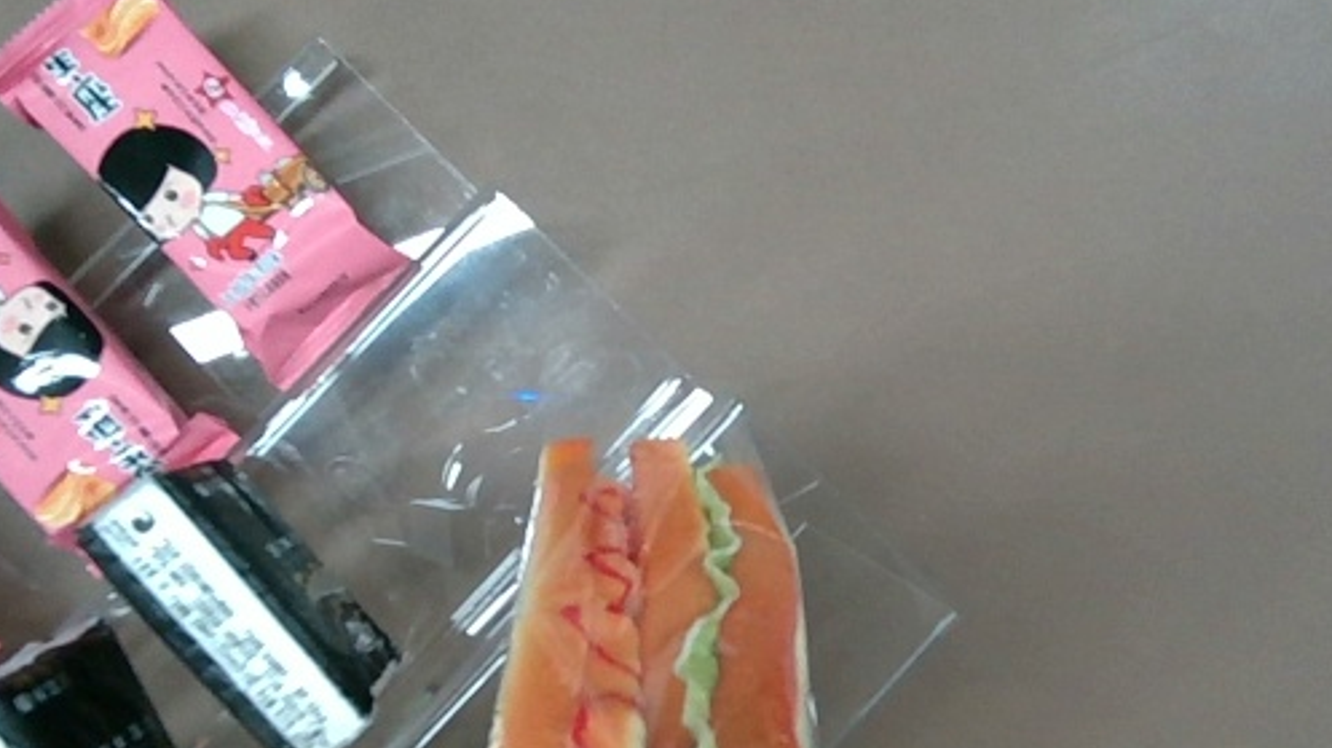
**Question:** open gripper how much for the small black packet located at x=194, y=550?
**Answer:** 4.0 centimetres

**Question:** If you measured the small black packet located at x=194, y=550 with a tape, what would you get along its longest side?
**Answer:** 7.3 centimetres

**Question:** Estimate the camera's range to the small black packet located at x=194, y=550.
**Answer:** 22.5 centimetres

